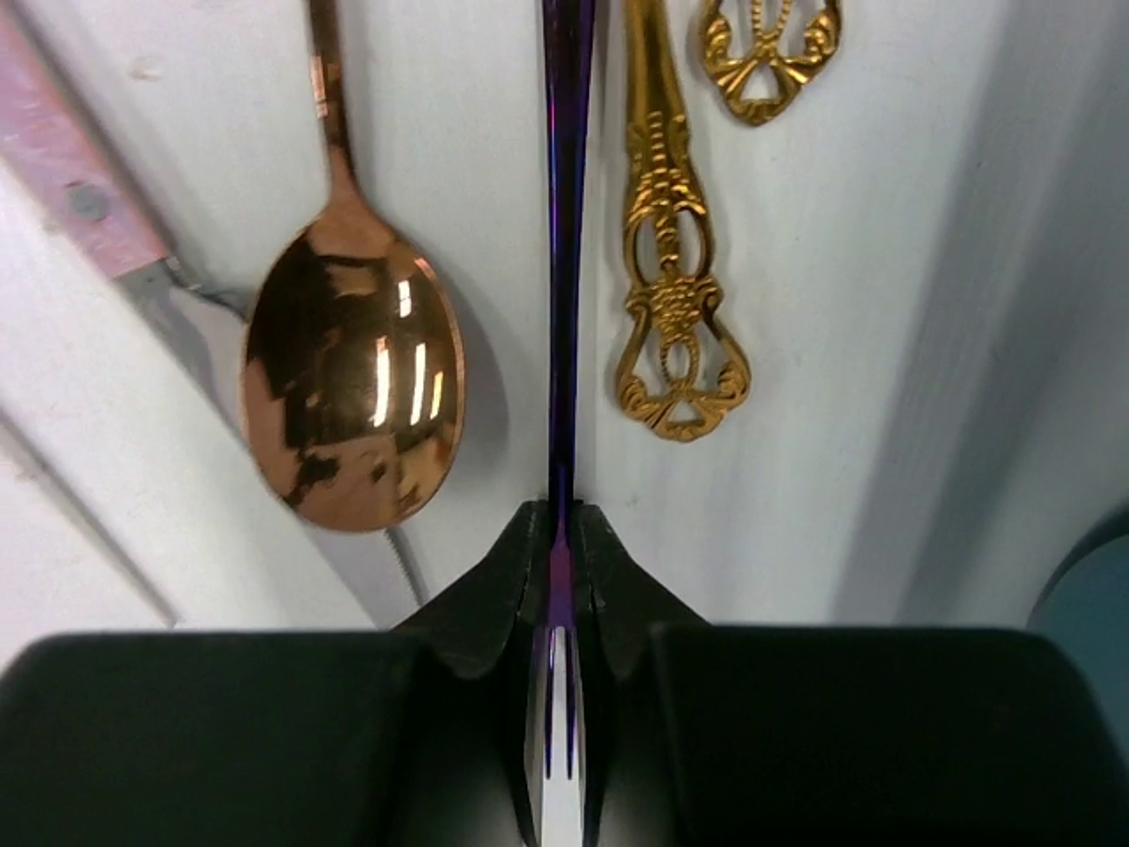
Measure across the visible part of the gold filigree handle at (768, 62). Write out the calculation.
Actual span ~ 1.9 cm
Edges: (702, 62), (826, 62)
Apparent span = 826 - 702 = 124 px
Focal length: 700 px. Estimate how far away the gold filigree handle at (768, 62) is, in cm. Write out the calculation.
Distance = focal length * actual span / apparent span = 700 * 1.9 / 124 = 10.7 cm
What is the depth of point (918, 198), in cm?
11.6
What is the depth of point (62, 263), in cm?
12.0
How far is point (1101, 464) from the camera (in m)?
0.148
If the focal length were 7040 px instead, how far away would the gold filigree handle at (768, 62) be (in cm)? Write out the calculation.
Distance = focal length * actual span / apparent span = 7040 * 1.9 / 124 = 107.9 cm
